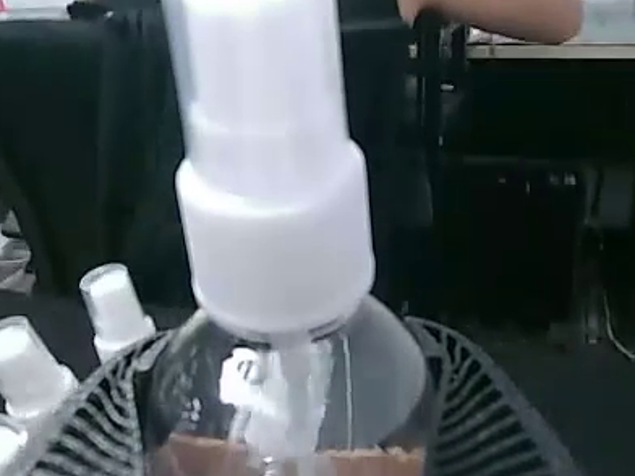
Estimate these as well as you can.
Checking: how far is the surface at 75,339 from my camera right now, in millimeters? 468 mm or so.
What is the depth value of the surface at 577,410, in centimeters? Close to 38 cm.
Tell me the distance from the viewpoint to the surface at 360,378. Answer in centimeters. I'd say 10 cm.
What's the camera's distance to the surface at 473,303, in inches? It's 71 in away.
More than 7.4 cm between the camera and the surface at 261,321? Yes
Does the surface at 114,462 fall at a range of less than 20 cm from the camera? Yes
